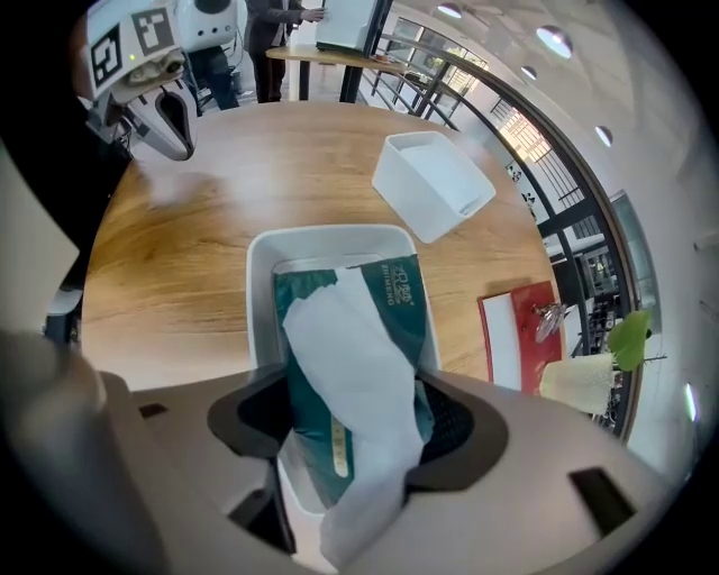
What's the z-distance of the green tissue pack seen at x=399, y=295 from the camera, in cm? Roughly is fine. About 8 cm from the camera.
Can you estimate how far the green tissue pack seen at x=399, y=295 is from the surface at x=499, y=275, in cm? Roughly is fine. Somewhere around 27 cm.
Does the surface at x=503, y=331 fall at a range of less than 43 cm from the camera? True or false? True
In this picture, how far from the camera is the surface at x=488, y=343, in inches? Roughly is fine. 8 in.
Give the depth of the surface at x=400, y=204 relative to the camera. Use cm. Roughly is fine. Roughly 20 cm.
